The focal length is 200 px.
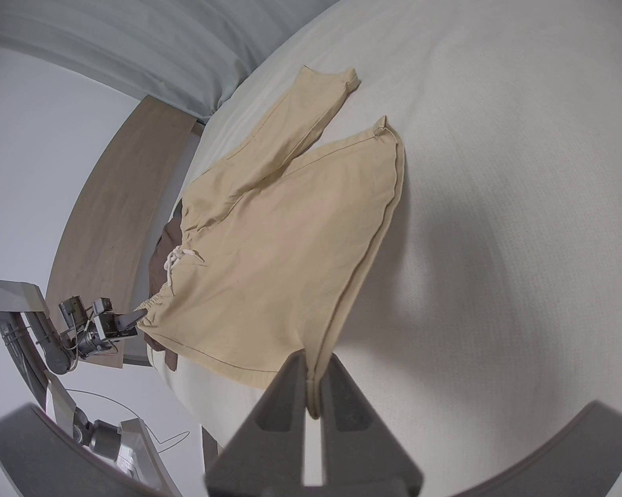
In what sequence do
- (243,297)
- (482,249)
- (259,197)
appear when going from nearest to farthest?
(482,249), (243,297), (259,197)

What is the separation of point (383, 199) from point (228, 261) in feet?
0.719

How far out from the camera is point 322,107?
256mm

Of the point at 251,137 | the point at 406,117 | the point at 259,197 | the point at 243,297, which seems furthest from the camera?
the point at 251,137

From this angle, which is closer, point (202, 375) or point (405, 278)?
point (405, 278)

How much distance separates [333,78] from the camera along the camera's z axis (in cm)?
26.9

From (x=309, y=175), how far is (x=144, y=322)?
1.227 ft

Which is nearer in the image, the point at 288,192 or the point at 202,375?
the point at 288,192

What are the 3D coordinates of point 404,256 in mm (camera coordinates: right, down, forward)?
(70, 6, 146)

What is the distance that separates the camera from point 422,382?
0.110 metres

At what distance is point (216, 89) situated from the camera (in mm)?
987

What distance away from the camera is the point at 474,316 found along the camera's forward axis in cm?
10.2

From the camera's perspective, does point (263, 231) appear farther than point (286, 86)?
No

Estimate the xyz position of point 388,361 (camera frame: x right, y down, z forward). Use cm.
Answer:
(5.5, 8.1, 13.1)

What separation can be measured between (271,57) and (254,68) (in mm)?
219

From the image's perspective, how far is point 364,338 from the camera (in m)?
0.149

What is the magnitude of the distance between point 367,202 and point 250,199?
19.2 cm

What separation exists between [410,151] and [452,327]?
0.146 m

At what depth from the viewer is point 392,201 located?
147mm

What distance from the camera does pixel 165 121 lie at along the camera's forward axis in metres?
0.977

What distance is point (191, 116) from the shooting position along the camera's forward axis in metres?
1.107

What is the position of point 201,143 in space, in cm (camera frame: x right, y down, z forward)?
(-62.5, -59.5, 100.6)

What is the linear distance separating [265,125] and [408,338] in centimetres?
43.6
